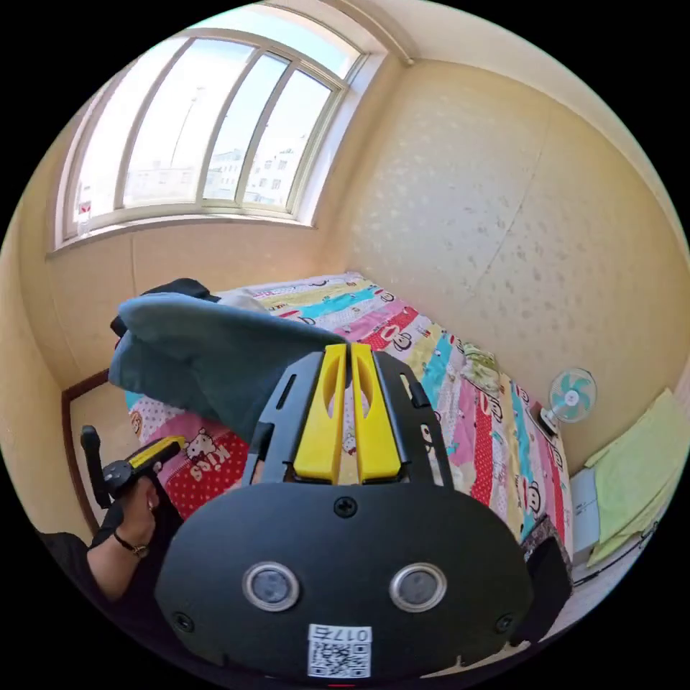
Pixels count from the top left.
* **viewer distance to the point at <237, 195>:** 95.8 cm
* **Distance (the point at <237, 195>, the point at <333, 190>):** 72.4 cm
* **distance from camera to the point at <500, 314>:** 108.0 cm
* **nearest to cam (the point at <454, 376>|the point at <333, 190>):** the point at <454, 376>
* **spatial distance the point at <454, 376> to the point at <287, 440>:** 102.5 cm
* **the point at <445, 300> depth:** 127.2 cm
